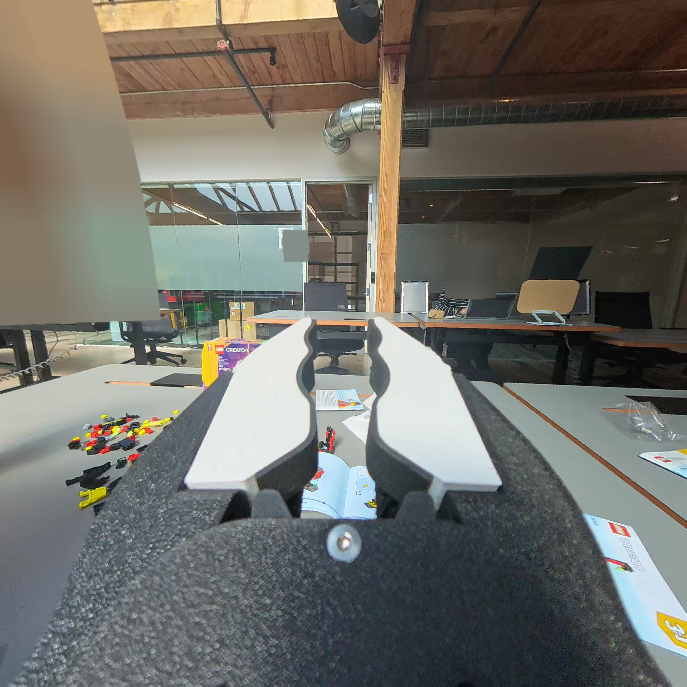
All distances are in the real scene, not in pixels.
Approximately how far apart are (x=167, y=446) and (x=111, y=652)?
0.037m

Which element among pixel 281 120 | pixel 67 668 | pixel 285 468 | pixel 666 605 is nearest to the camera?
pixel 67 668

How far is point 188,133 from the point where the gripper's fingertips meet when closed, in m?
5.097

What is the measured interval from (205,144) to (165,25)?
1408 millimetres

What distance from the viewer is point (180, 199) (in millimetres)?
4117

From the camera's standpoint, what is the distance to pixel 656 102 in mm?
2601

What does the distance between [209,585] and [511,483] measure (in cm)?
6.1

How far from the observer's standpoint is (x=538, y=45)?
294.5cm

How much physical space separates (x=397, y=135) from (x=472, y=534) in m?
3.076

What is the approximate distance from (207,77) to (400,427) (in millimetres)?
5017

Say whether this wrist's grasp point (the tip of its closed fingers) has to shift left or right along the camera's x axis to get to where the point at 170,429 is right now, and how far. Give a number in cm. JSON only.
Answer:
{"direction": "left", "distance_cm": 4.3}

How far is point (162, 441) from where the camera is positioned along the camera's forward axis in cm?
7.1

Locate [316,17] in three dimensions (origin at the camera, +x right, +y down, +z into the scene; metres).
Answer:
(-0.225, -2.715, 2.402)

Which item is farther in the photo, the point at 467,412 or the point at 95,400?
the point at 95,400

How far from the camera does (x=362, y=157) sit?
374.7 centimetres

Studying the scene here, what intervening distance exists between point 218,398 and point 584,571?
87mm

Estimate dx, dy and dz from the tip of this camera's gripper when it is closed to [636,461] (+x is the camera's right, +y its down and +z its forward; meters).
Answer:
(0.456, 0.193, 0.305)

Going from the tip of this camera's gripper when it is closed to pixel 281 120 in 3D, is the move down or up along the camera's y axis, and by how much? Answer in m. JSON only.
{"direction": "up", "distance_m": 2.877}

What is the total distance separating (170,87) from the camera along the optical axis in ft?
12.071

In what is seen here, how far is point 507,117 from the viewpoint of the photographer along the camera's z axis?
2760 mm

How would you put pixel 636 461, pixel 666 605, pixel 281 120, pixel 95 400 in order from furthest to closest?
pixel 281 120, pixel 95 400, pixel 636 461, pixel 666 605

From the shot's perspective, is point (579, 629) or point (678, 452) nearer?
point (579, 629)

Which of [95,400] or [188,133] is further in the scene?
[188,133]

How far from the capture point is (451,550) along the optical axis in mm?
49

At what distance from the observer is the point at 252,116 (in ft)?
12.311

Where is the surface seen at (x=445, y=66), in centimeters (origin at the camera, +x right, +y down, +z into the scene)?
(114.9, -312.0, 324.1)

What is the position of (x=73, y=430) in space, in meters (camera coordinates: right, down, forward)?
(-0.485, 0.156, 0.517)
